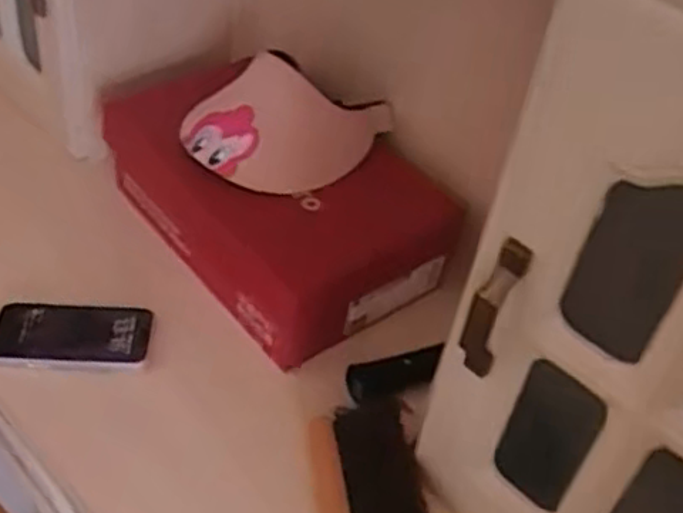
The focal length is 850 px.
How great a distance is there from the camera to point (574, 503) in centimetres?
62.1

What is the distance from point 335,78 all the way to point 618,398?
0.431 meters

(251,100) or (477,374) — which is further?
(251,100)

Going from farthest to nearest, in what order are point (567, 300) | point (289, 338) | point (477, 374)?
point (289, 338)
point (477, 374)
point (567, 300)

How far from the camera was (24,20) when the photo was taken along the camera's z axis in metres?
0.925

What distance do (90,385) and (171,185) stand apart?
0.216 m

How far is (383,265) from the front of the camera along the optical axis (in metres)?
0.799

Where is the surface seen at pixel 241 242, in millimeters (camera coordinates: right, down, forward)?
(-91, -13, 770)

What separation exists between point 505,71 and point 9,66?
618 mm

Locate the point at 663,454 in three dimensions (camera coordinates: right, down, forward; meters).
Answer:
(0.199, 0.123, 0.542)

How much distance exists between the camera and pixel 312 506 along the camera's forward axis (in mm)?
684

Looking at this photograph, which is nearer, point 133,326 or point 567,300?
point 567,300

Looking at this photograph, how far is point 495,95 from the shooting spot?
740 millimetres

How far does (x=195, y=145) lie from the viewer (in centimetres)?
81.6

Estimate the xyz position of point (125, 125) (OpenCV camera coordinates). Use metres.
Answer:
(-0.227, -0.138, 0.883)

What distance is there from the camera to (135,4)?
76.7 cm

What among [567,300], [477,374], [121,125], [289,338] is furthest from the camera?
[121,125]

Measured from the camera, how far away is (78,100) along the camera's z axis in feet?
2.976

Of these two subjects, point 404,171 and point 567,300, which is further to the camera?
point 404,171

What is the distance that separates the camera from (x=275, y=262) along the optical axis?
2.534ft

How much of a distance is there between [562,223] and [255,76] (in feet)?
1.339

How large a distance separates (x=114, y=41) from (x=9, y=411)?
0.363 meters

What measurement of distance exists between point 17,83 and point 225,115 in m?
0.355
